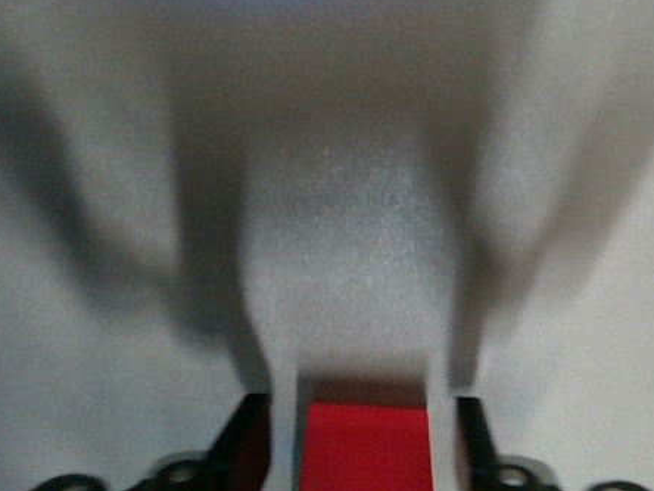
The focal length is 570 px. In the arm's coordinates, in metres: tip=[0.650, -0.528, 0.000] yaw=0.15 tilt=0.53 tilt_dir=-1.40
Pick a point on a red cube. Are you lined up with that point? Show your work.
Red cube: pixel (364, 479)
Where the gripper would land: (362, 438)
Offset right in the picture ≈ 0.003 m
Offset up in the picture ≈ 0.024 m (measured parallel to the ground, though from here the point appears below the landing spot)
Picture right, in the arm's axes = (cos(yaw), sin(yaw)) = (cos(0.15), sin(0.15)) = (0.989, 0.149)
Picture up, in the arm's axes = (-sin(yaw), cos(yaw)) = (-0.149, 0.989)
Move = offset right · picture right + offset up · picture up = 0.003 · (0.989, 0.149) + 0.024 · (-0.149, 0.989) = (-0.001, 0.024) m
Target = tip + move = (0.650, -0.528) + (-0.001, 0.024) = (0.649, -0.504) m
Length of the move = √((-0.001)² + 0.024²) = 0.024 m
Lined up (within 0.02 m)? 0.024 ≥ 0.02, so no
